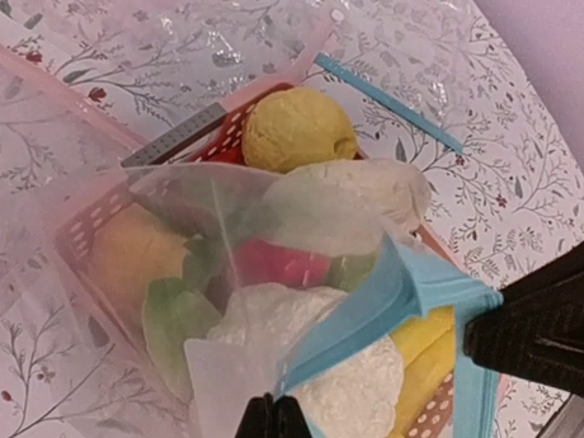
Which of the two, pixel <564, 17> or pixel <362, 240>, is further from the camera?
pixel <564, 17>
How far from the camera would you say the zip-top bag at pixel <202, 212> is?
~0.232m
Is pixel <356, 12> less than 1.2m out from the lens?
yes
